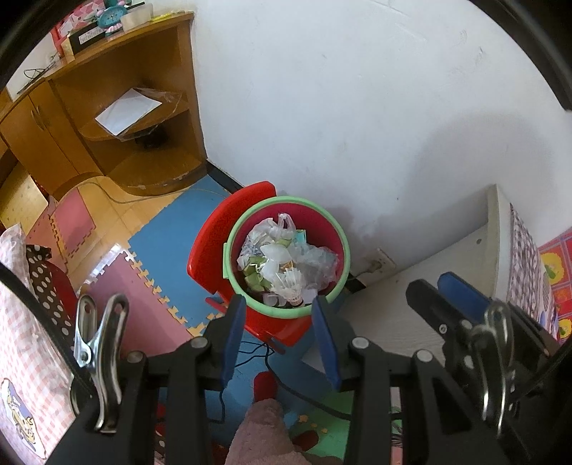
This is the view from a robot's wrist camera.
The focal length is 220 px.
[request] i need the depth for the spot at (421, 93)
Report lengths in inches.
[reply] 9.2 in
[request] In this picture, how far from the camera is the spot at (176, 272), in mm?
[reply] 863 mm
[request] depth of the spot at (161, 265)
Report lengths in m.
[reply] 0.864 m
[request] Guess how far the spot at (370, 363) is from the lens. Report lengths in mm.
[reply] 65 mm
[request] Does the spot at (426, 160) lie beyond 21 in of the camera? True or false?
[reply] false
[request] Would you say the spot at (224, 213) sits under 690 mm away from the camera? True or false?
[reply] true
